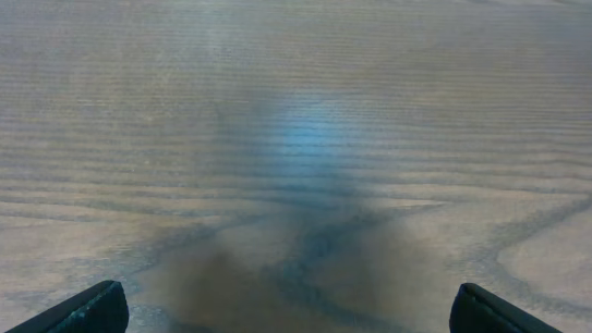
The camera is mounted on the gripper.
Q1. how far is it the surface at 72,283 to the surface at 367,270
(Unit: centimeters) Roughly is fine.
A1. 15 centimeters

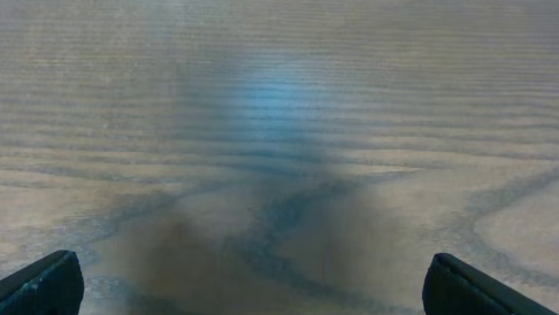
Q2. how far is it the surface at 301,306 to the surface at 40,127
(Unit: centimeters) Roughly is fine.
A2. 17 centimeters

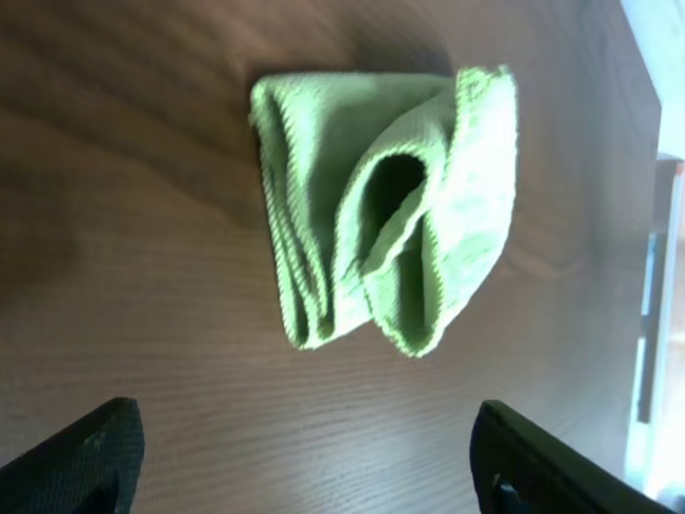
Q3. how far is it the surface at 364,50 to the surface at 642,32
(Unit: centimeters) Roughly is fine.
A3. 62 centimeters

